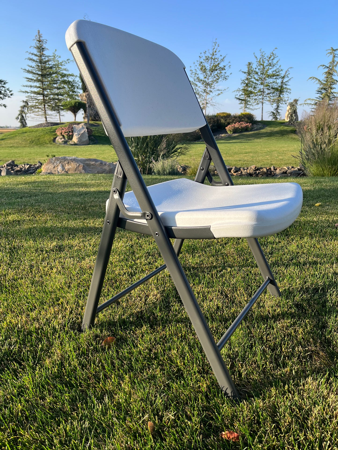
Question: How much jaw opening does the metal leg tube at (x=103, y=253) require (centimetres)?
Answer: around 2.8 cm

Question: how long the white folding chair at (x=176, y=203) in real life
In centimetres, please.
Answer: around 96.9 cm

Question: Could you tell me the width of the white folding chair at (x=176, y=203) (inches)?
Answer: around 18.6 in

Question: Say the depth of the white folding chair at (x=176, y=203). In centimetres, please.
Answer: around 119.5 cm

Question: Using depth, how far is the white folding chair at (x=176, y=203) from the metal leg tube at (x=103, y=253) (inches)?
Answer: around 8.9 in

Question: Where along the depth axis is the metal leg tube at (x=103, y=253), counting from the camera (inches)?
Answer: around 44.9 in

